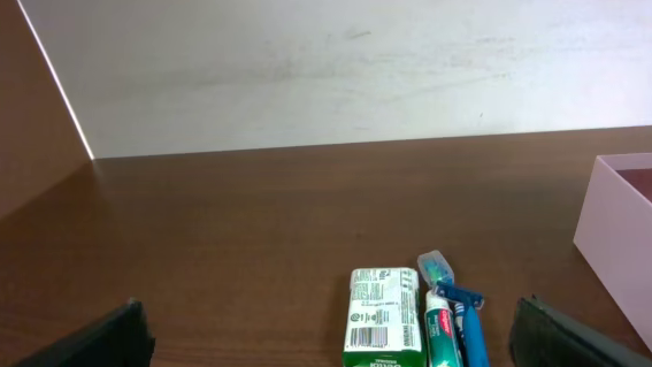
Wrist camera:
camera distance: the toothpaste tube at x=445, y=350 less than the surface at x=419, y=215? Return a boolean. True
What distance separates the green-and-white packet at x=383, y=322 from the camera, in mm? Looks like 263 mm.
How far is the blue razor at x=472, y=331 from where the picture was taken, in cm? Maybe 25.9 cm.
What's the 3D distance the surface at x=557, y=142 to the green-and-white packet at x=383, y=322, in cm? Best guess: 44.4 cm.
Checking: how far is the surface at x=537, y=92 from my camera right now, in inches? Looks like 21.7 in.
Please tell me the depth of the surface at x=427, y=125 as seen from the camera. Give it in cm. Maybe 59.9 cm.
